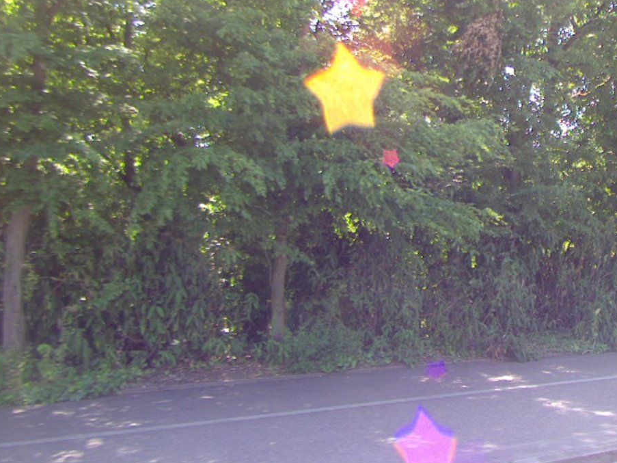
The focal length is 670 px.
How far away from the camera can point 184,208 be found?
8451 millimetres

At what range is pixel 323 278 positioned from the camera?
10650mm

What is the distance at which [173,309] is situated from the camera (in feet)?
29.9

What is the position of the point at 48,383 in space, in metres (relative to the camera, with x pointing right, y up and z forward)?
(-3.00, -1.72, 8.40)

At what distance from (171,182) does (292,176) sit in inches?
76.0

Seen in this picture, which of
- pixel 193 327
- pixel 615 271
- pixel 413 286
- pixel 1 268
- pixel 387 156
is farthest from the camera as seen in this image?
pixel 615 271

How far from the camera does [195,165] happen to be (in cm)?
762

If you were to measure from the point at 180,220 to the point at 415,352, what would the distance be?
12.8 feet

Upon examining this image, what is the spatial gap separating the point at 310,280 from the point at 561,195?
4400mm

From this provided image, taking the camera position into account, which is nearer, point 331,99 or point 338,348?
point 331,99

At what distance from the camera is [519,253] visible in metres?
12.5

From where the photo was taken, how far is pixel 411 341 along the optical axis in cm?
1053

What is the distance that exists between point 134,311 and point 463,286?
5.72 m

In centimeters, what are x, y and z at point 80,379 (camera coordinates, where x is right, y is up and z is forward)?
(-262, -167, 834)

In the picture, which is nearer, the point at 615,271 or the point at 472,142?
the point at 472,142

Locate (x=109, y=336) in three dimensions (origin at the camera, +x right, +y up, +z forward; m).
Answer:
(-2.74, -1.43, 9.94)

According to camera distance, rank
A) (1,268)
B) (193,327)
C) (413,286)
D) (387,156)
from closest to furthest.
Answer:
1. (387,156)
2. (1,268)
3. (193,327)
4. (413,286)

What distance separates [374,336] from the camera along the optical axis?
10357 mm

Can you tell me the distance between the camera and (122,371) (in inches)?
353

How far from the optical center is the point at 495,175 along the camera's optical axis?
1344 centimetres

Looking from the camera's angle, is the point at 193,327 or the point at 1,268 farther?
the point at 193,327

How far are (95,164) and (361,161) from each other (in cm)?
332

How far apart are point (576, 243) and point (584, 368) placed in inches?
197
